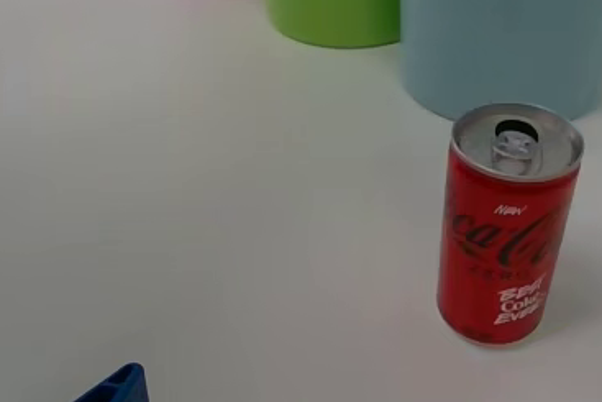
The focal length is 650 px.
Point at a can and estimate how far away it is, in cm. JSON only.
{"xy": [509, 194], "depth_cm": 24.1}
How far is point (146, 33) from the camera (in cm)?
54.4
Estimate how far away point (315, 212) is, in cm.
37.2
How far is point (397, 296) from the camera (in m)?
0.324
